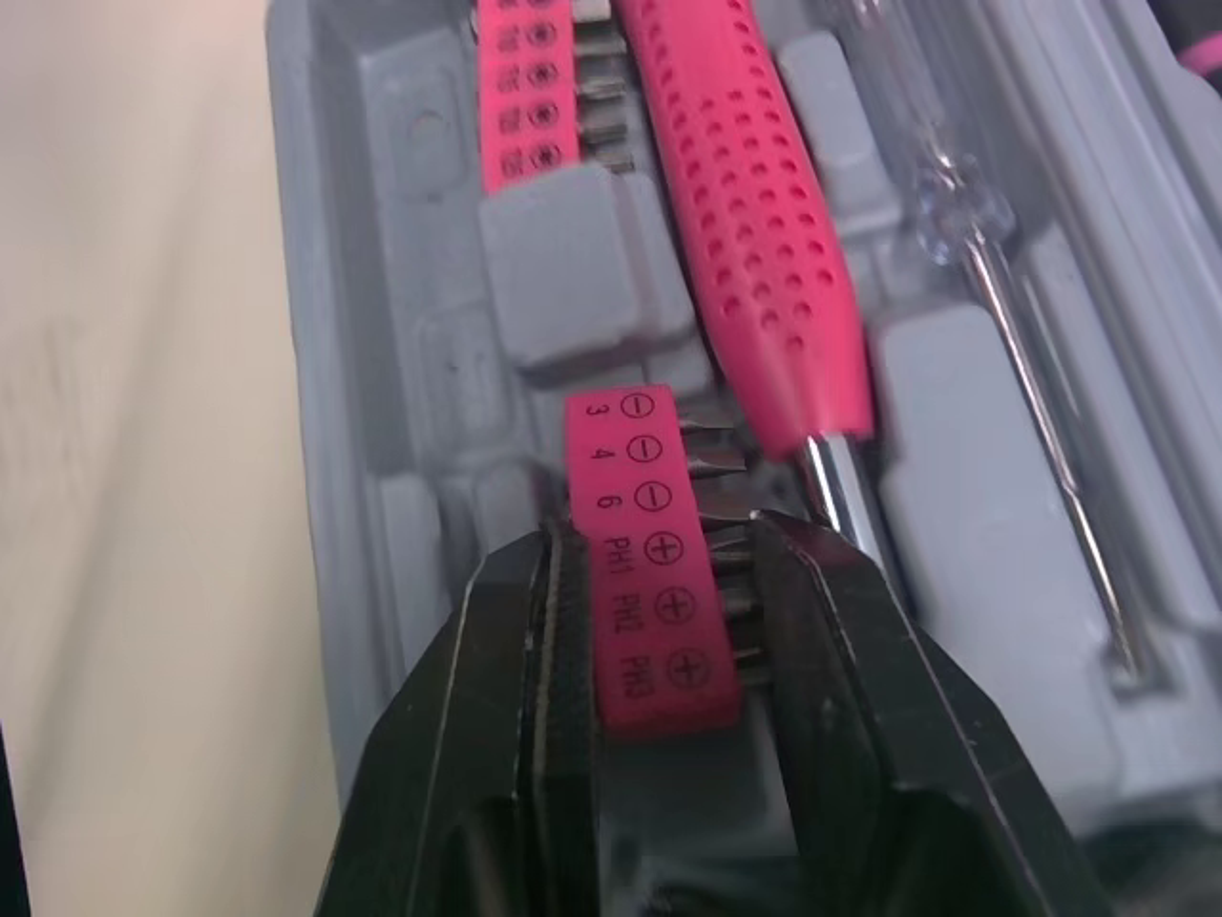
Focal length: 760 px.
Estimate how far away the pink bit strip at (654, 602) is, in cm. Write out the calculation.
Actual size ≈ 4.6 cm
Opposite edges: (622, 389), (675, 733)
Size in pixels = √((675 - 622)² + (733 - 389)²) = 348 px
Distance = focal length × actual size / size in pixels = 760 × 4.6 / 348 = 10.0 cm
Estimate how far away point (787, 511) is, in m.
0.105
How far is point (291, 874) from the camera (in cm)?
11.3
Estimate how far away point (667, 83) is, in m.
0.121
